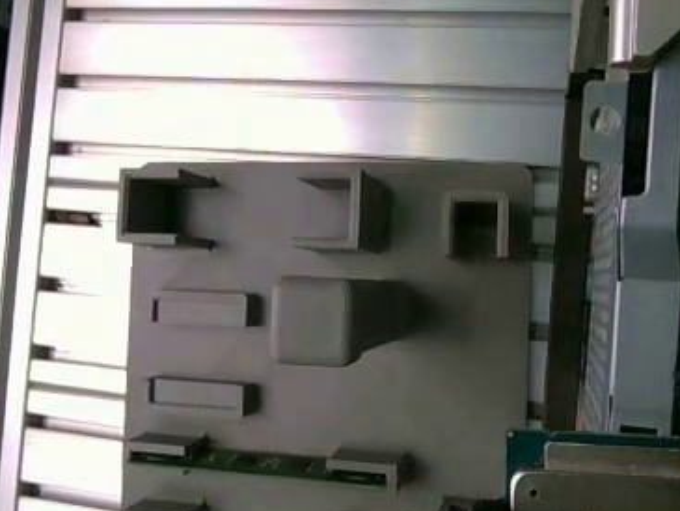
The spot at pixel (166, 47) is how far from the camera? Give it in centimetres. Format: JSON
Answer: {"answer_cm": 40.4}
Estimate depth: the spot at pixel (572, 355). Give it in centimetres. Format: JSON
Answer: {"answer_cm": 32.0}
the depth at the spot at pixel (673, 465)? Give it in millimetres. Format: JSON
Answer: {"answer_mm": 128}
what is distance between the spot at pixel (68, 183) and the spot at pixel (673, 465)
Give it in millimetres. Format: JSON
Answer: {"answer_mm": 365}
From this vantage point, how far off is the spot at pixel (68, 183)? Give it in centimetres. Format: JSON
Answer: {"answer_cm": 41.8}
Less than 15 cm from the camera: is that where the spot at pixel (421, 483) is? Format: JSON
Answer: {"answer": false}
